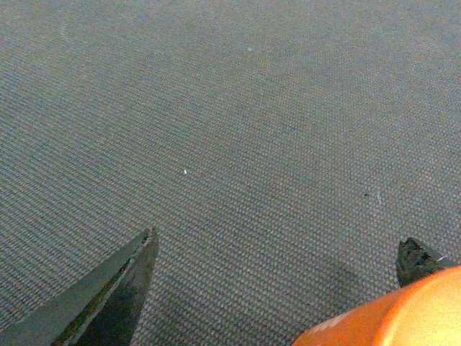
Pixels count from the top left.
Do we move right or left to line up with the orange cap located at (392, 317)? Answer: right
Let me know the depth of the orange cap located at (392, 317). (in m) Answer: 0.051
